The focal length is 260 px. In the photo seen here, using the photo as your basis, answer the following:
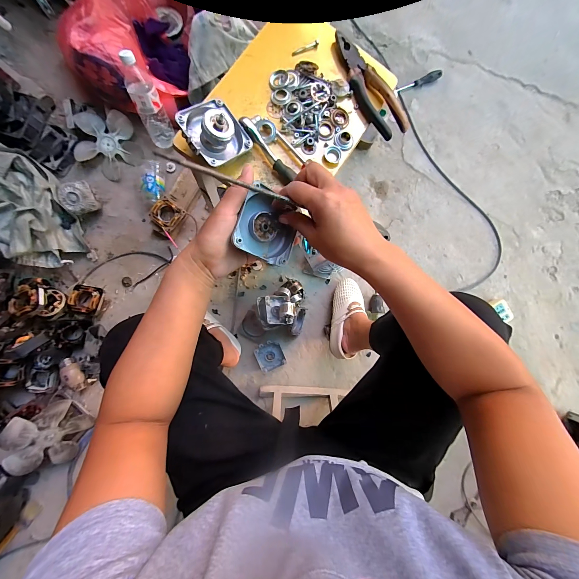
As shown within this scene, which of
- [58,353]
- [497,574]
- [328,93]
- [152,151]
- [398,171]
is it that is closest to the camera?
[497,574]

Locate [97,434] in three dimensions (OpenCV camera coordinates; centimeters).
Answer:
(-20.4, 15.4, 27.7)

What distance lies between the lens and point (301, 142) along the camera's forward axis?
419 millimetres

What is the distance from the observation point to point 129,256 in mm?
807

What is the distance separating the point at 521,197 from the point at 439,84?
0.481 meters

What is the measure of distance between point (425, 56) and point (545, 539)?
124.9 centimetres

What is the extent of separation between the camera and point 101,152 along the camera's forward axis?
0.778 m

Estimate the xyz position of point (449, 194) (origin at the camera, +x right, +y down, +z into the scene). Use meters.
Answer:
(0.548, -0.325, 0.892)

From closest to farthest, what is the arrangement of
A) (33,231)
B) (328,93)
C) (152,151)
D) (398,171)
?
(328,93) < (33,231) < (152,151) < (398,171)

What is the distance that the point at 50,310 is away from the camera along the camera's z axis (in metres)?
0.719

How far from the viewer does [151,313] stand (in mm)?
296

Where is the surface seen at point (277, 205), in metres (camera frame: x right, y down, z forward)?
(-0.015, -0.104, 0.325)

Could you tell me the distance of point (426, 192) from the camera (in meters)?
0.891

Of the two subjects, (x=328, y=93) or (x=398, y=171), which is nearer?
(x=328, y=93)

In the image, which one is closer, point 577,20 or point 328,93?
point 328,93

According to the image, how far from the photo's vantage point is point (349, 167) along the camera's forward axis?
2.859 feet

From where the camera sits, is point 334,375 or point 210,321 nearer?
point 210,321

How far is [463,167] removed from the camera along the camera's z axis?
900 millimetres

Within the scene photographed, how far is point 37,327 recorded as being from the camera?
2.460ft

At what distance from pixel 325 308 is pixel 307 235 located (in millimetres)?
578

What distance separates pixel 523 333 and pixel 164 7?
59.59 inches

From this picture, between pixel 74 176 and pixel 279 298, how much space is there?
73.3 cm

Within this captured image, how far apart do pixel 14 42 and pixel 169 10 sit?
0.494m
